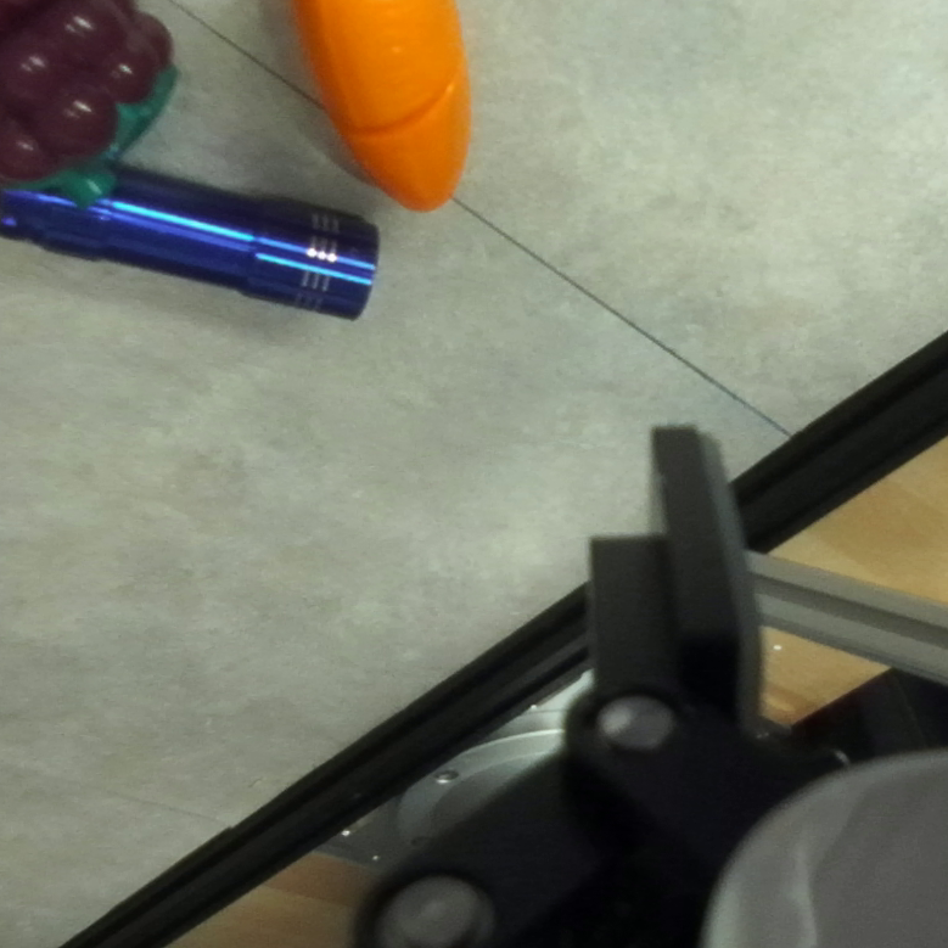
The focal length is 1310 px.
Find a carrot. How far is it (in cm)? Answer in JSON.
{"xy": [377, 17], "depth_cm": 26.7}
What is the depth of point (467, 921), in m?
0.094
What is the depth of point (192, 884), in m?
0.566
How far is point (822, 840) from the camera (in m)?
0.078
